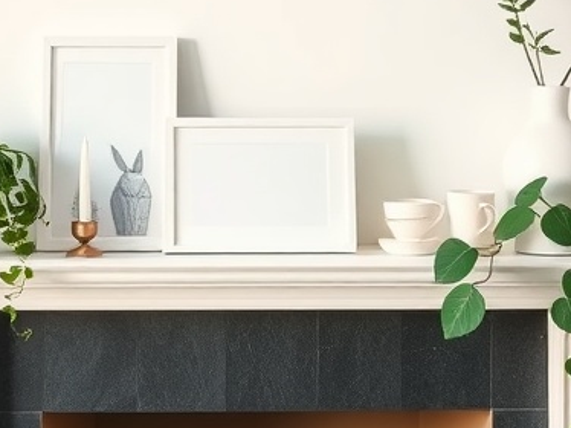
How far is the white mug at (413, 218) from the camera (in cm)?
226.6
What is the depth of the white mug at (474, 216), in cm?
229.1
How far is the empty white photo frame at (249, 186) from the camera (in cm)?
233.8
